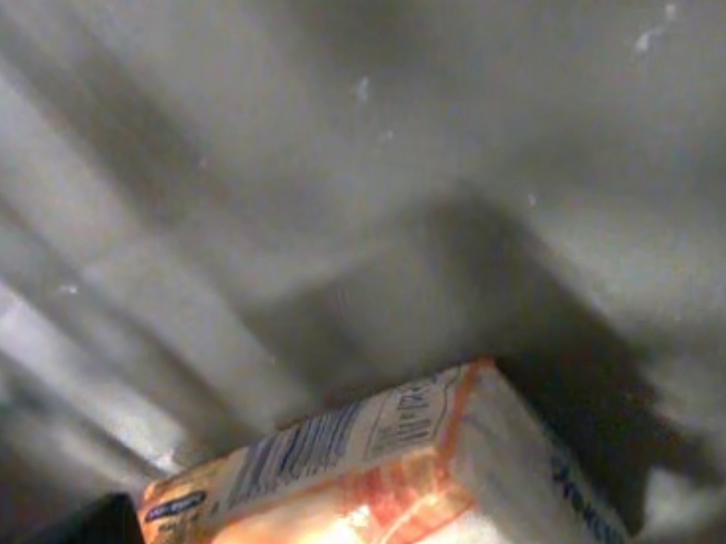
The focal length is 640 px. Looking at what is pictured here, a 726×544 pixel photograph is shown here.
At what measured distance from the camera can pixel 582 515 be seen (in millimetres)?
84

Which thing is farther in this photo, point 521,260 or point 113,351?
point 113,351

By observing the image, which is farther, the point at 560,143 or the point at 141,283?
the point at 141,283

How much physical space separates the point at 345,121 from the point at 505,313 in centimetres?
3.0

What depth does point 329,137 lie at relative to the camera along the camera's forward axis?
7.0 cm

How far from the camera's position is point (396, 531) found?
72 millimetres

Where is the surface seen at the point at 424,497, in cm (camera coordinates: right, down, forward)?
(0.7, 2.5, 7.0)

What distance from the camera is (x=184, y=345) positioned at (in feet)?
0.324

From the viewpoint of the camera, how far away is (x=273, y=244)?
0.269 ft

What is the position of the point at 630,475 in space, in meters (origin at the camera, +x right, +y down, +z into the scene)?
(0.040, 0.031, 0.091)

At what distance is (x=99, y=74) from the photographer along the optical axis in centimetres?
7.4

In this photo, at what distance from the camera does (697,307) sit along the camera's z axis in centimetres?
7.0

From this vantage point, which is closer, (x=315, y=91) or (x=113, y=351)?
(x=315, y=91)

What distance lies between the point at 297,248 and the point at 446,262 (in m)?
0.018

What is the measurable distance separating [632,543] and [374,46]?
8.1 centimetres

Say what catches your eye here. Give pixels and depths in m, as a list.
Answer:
- barcode (313, 453): 0.089 m

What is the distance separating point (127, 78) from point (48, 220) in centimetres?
2.7

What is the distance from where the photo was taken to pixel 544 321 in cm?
7.8
